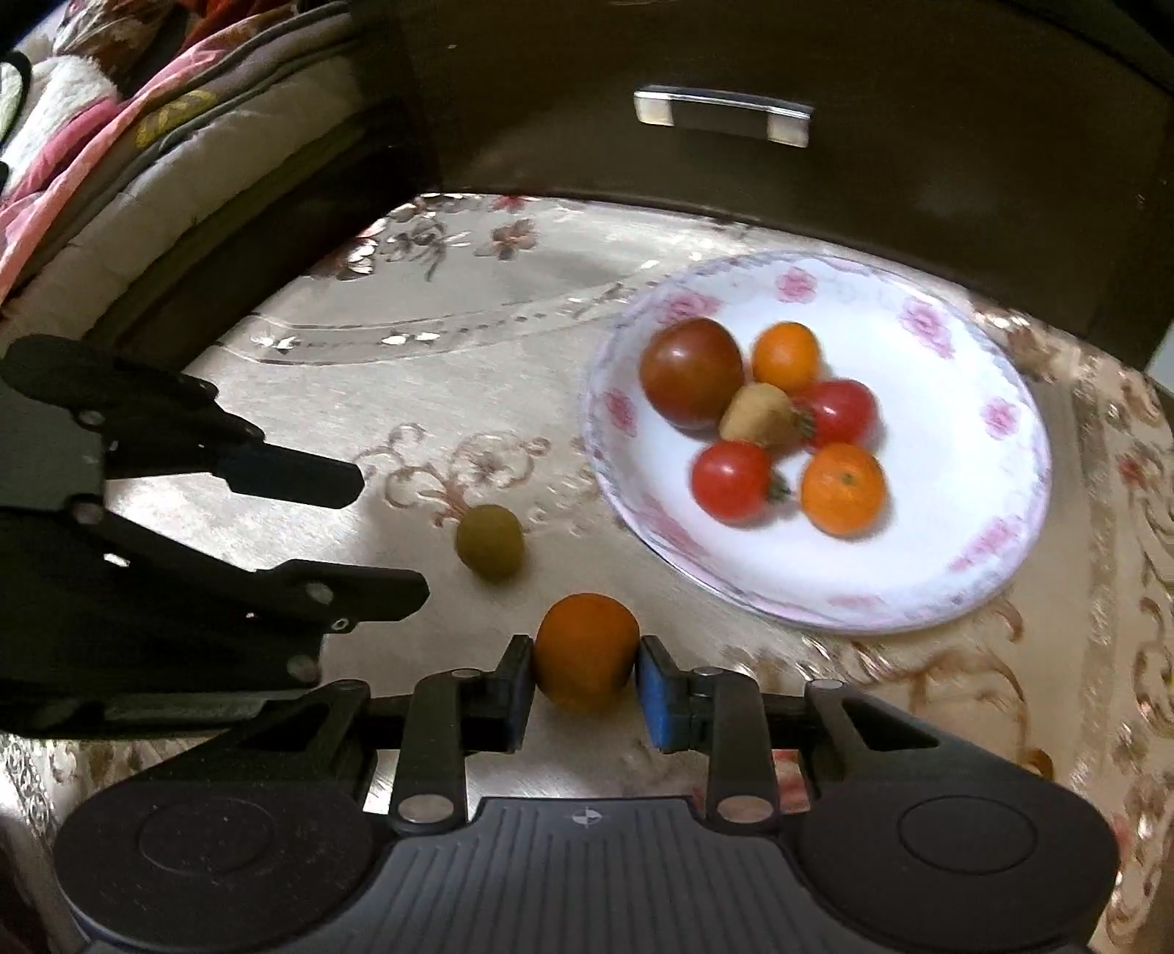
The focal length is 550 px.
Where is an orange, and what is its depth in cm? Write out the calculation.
Position in the image: (585, 650)
Opposite edges: (572, 713), (596, 594)
Apparent span = sqrt((596 - 572)^2 + (713 - 594)^2) = 121 px
True span ≈ 3.0 cm
Depth = focal length * true span / apparent span = 550 * 3.0 / 121 = 13.6 cm
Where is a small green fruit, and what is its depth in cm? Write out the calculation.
Position in the image: (490, 541)
Opposite edges: (490, 504), (490, 583)
Apparent span = 583 - 504 = 79 px
True span ≈ 2.9 cm
Depth = focal length * true span / apparent span = 550 * 2.9 / 79 = 20.2 cm
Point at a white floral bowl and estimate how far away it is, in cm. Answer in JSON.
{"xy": [984, 558], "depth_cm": 13.9}
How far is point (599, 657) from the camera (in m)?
0.124
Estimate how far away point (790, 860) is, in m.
0.047
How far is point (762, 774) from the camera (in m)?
0.063
